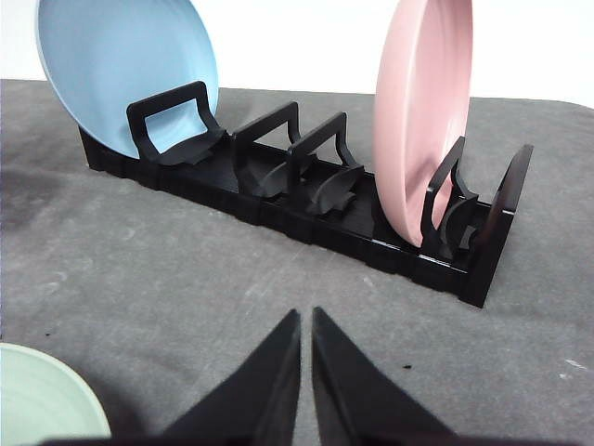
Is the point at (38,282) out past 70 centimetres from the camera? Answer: nope
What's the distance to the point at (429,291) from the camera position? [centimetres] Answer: 31.0
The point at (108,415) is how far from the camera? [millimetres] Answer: 220
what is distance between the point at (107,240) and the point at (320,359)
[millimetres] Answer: 300
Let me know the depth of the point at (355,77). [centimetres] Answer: 69.6
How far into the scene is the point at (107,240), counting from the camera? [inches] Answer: 13.6
